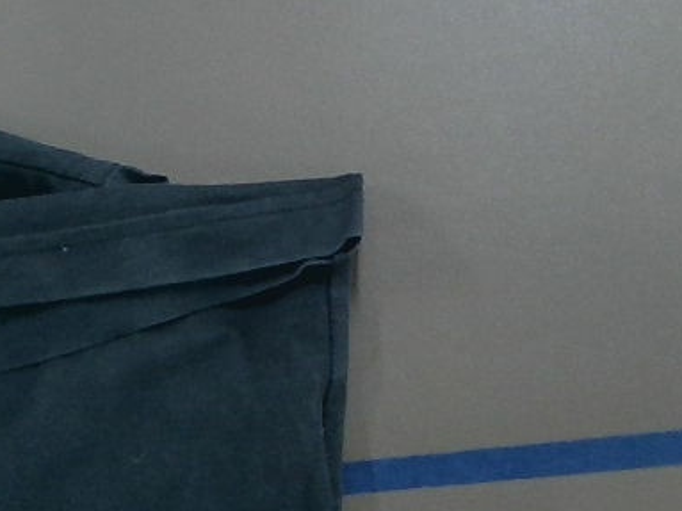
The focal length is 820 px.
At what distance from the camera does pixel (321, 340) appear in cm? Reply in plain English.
26.1 centimeters or so.
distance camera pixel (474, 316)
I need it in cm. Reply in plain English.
About 25.6 centimeters.
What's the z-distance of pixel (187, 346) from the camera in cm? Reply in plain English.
I'd estimate 26.2 centimeters.
